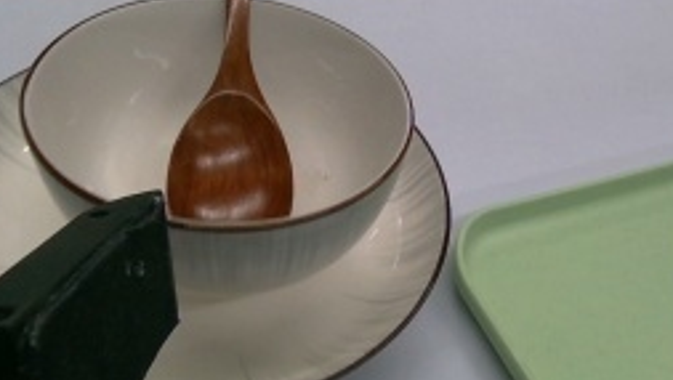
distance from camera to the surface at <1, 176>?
8.8 in
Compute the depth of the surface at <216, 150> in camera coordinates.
7.6 in
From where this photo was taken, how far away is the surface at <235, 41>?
8.1 in
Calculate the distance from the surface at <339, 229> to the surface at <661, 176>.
8.1 in
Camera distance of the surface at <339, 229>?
6.3 in
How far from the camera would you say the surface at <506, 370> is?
8.2 in
